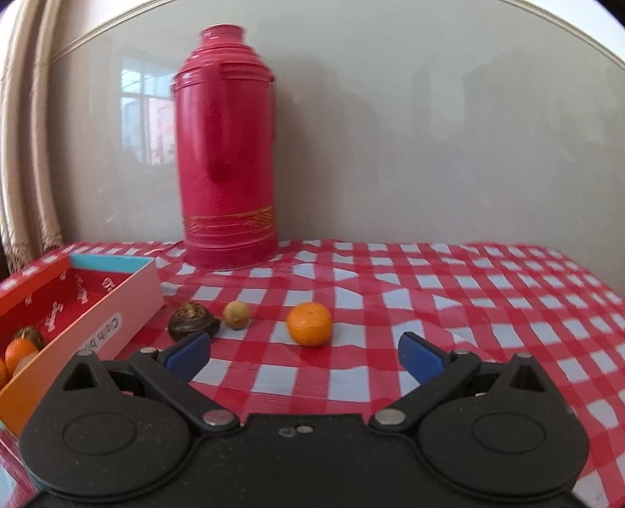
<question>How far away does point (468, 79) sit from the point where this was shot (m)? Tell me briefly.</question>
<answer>Point (468, 79) lies at roughly 0.379 m from the camera.</answer>
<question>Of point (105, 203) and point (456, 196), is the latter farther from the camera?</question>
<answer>No.</answer>
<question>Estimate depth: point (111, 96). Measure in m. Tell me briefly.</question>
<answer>The depth at point (111, 96) is 0.454 m.</answer>
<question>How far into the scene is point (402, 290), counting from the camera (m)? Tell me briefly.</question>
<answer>The camera is separated from point (402, 290) by 0.320 m.</answer>
